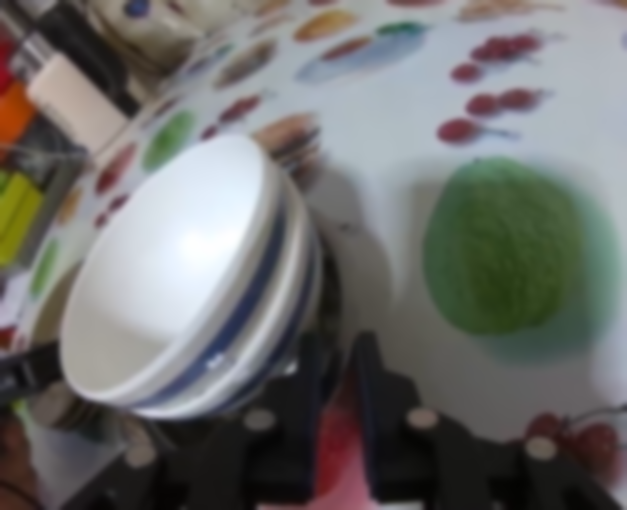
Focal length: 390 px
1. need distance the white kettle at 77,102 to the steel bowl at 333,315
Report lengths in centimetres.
I'd say 52.0 cm.
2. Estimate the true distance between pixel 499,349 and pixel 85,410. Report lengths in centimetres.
Estimated: 26.1 cm.
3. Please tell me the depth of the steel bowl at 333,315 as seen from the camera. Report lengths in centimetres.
That's 13.8 cm.
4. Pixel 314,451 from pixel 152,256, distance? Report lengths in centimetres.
Best guess: 12.9 cm.
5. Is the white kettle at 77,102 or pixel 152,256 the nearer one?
That's pixel 152,256.
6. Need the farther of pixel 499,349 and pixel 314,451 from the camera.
Pixel 499,349 is more distant.
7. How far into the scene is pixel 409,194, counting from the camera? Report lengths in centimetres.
Looks like 19.5 cm.
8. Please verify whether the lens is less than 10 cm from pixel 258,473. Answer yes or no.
yes
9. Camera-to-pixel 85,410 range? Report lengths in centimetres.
About 22.1 cm from the camera.
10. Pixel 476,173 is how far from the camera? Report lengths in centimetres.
17.8 cm, roughly.
